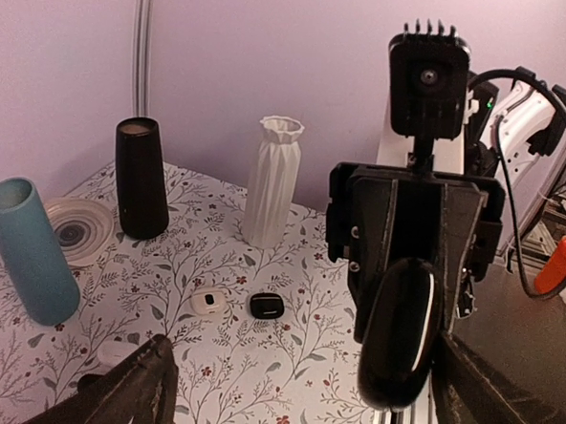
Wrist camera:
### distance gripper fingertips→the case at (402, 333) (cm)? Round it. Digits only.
3

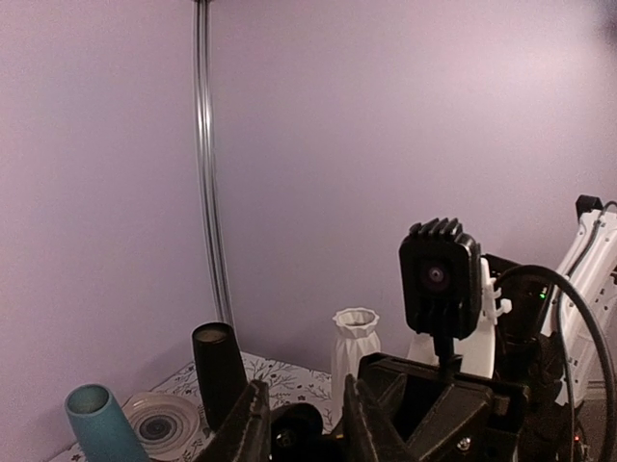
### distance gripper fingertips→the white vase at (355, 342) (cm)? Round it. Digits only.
40

